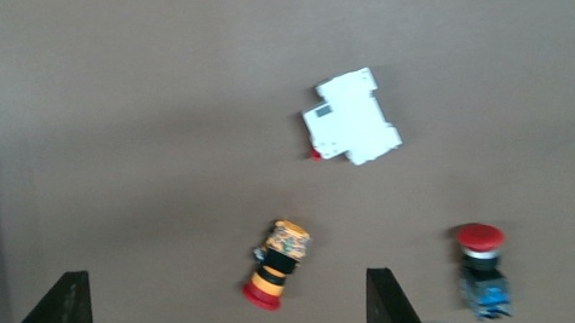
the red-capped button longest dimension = 3.2 in
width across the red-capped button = 1.3 in
